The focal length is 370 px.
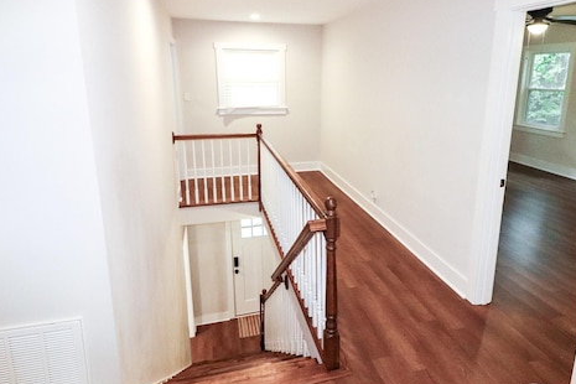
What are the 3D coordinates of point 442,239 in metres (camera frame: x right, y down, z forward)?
(1.35, 0.41, 3.13)

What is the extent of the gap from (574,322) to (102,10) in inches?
142

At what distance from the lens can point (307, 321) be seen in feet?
8.17

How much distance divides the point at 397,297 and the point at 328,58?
4212 millimetres

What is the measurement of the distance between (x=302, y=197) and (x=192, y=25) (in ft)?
13.9

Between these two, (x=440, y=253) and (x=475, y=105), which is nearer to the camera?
(x=475, y=105)

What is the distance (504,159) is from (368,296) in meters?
1.46

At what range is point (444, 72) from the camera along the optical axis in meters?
2.93

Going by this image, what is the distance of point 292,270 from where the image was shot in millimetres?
2835

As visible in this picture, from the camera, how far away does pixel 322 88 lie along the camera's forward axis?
624cm

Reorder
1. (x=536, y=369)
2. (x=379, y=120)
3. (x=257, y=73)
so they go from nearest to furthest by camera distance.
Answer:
(x=536, y=369)
(x=379, y=120)
(x=257, y=73)

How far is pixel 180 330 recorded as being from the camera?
4.55 meters

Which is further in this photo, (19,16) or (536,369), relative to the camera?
(536,369)

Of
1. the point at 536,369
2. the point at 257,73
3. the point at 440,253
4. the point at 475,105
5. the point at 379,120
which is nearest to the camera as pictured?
the point at 536,369

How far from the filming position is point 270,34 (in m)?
5.87

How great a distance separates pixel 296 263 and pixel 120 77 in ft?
5.51

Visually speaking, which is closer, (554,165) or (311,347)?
(311,347)

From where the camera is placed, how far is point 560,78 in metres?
6.01

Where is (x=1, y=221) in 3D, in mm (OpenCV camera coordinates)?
(-1210, 118, 1652)

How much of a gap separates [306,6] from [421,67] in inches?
73.8

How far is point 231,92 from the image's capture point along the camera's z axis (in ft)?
19.6

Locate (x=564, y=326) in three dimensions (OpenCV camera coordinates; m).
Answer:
(1.95, 0.95, 2.53)

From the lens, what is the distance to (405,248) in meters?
3.72
